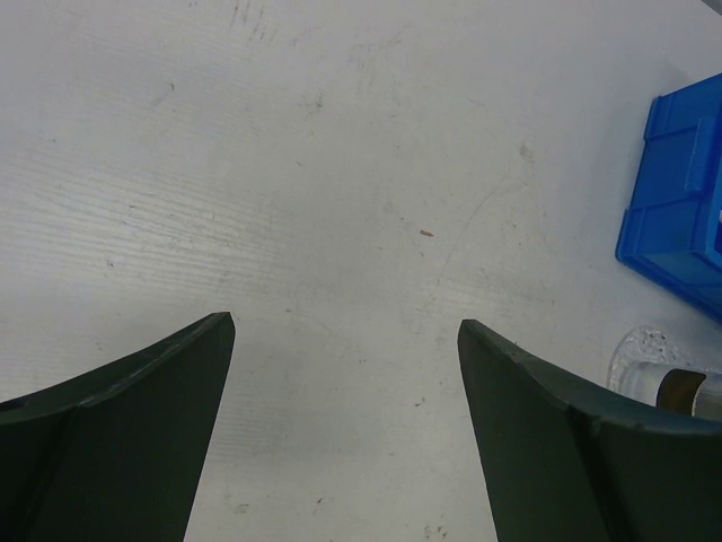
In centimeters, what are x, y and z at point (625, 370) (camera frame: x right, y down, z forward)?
(26.4, 9.4, 43.4)

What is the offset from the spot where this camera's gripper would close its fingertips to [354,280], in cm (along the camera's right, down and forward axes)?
(0.2, -1.4, 16.9)

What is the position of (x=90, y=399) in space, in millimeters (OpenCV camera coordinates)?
(-48, 22, 78)

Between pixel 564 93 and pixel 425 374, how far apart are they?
0.291m

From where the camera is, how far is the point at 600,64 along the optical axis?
0.431 m

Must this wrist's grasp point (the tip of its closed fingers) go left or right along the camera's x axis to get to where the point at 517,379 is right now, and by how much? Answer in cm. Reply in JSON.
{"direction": "right", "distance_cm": 3.8}

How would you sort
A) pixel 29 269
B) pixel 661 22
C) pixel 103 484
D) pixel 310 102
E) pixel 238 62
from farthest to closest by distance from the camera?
pixel 661 22 > pixel 310 102 > pixel 238 62 > pixel 29 269 > pixel 103 484

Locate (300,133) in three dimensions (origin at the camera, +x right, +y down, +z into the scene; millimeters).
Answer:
(-40, -97, 304)

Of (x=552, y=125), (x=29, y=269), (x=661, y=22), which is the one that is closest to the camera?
(x=29, y=269)

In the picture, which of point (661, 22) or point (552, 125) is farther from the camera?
point (661, 22)

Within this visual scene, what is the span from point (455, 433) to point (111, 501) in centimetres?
31.0

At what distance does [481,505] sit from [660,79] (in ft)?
1.545

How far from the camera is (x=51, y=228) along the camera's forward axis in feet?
0.799

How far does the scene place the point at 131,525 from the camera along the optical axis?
87 millimetres

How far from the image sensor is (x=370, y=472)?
32.1 cm

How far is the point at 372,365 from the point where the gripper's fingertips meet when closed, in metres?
0.181

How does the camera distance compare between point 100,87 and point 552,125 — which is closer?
point 100,87

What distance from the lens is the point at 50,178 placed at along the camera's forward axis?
244mm

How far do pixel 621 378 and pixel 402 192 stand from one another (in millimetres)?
294

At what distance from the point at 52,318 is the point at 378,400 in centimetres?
21.2

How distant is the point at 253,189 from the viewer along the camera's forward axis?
29.0cm

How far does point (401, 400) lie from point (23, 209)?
267 millimetres

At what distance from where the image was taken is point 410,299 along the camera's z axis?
0.337 meters

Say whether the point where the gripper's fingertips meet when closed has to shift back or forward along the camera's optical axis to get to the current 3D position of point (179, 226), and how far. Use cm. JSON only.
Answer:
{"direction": "forward", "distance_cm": 12.2}

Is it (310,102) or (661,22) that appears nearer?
(310,102)

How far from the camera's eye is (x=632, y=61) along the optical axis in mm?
452

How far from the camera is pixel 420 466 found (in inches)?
13.33
